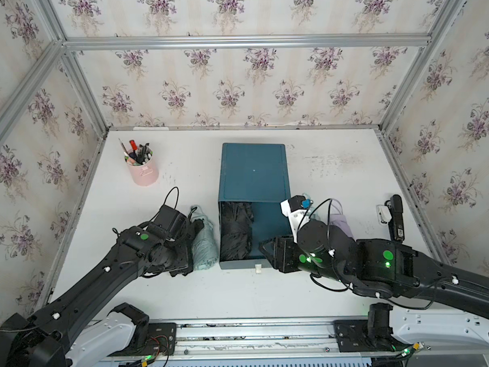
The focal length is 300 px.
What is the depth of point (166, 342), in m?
0.735
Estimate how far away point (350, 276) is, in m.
0.465
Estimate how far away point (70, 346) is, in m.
0.437
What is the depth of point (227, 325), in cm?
77.8
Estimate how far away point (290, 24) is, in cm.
95.1
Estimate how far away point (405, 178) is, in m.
1.138
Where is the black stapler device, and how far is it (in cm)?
(391, 214), 93.9 cm
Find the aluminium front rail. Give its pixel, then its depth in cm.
(191, 340), 76.2 cm
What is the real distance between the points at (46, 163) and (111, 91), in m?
0.365
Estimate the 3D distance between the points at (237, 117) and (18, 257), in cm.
85.7
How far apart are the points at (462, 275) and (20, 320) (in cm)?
64.1
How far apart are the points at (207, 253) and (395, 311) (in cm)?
47.5
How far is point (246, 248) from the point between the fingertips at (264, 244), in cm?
6.0
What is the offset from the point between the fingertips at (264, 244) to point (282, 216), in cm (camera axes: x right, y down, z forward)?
3.2, -7.2, -4.6
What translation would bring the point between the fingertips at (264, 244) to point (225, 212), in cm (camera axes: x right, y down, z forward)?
-9.1, -5.4, 8.9
